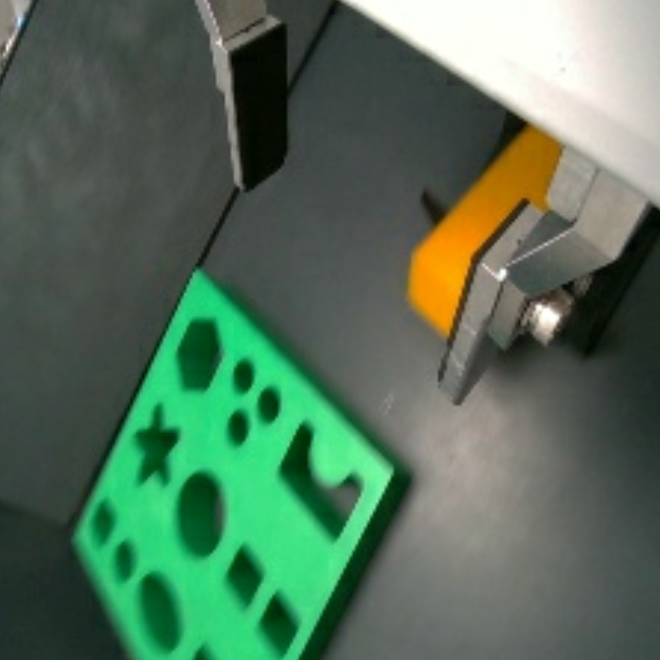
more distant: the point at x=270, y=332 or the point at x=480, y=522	point at x=270, y=332
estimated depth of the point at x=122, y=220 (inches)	17.9
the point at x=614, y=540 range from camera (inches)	11.6
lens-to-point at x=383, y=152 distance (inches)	16.3
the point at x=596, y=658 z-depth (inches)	11.3
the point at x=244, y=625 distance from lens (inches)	13.5
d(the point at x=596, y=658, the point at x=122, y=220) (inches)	18.6
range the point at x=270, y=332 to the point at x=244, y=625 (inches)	7.2
